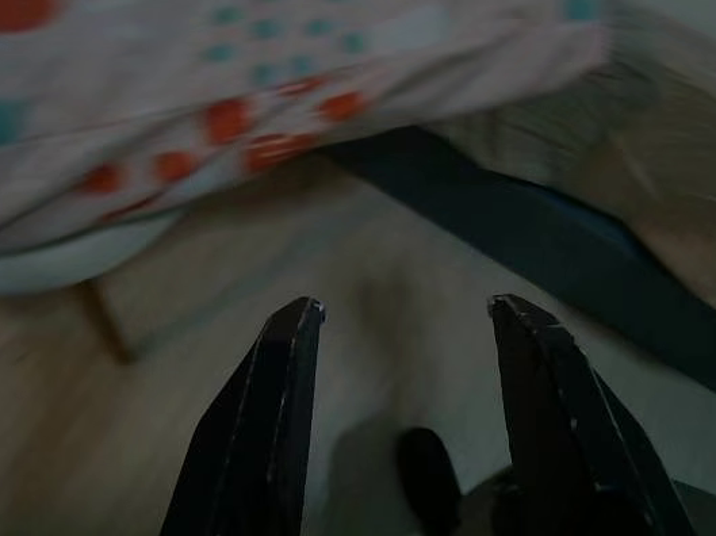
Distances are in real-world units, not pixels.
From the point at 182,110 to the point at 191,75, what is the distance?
0.02 meters

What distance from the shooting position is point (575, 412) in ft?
0.24

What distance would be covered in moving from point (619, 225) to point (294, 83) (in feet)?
1.74

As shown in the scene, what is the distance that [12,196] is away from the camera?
0.26 metres

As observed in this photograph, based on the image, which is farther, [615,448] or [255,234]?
[255,234]

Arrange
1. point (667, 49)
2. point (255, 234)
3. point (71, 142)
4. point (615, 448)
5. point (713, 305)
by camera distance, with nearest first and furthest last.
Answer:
point (615, 448) → point (71, 142) → point (667, 49) → point (713, 305) → point (255, 234)

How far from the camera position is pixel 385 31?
285mm

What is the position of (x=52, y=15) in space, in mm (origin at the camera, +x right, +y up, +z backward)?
(-133, 110, -237)

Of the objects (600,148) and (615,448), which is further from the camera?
(600,148)

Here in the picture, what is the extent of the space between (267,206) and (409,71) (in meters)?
0.57

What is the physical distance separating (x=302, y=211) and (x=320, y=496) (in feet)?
1.32

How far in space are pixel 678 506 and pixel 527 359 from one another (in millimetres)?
31

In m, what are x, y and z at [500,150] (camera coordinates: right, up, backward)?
(0.167, 0.138, -0.642)

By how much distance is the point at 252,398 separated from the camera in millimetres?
78

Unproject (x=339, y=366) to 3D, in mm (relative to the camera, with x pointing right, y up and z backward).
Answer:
(-26, -132, -748)

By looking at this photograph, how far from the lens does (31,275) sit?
32.3 cm

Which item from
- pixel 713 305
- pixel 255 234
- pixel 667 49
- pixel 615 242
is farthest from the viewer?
pixel 255 234

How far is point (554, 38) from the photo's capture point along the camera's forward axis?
0.32m

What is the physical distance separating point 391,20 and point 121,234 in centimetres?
19.6

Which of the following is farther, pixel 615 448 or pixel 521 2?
pixel 521 2

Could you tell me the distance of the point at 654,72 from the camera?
48.3 centimetres

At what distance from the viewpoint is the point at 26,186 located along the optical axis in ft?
0.84

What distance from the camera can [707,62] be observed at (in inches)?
18.19
